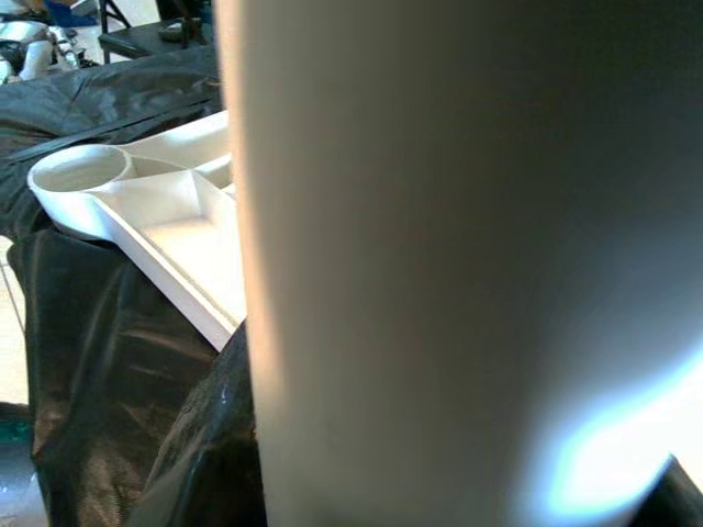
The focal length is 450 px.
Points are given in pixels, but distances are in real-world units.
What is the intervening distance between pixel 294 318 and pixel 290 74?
0.03 metres

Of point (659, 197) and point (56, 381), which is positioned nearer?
point (659, 197)

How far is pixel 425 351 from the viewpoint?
56 millimetres

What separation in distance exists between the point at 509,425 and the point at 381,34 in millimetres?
50

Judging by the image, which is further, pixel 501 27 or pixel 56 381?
pixel 56 381

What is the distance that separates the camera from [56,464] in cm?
18.9

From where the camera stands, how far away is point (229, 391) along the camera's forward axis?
0.07m

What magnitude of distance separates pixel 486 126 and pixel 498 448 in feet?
0.14

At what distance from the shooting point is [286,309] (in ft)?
0.20

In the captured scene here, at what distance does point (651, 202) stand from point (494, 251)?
0.058 feet

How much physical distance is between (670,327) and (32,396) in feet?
0.83

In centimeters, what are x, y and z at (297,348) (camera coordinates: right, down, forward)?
(-0.8, 1.2, 6.1)

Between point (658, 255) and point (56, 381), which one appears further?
point (56, 381)

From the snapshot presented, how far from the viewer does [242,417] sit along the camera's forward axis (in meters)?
0.06

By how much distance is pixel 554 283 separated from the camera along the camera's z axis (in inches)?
2.00

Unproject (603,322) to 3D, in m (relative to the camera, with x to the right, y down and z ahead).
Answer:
(0.030, 0.008, 0.053)

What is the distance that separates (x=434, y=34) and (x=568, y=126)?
17 millimetres

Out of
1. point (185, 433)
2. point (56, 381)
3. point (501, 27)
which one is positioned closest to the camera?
point (501, 27)

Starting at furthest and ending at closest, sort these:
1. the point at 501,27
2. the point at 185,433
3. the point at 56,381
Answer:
the point at 56,381 > the point at 185,433 > the point at 501,27

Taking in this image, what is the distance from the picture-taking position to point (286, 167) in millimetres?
53

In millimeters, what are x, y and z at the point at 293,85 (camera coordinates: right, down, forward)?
(-7, -19, 49)

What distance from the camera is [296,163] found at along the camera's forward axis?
0.05 m

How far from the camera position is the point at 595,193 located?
0.05 metres
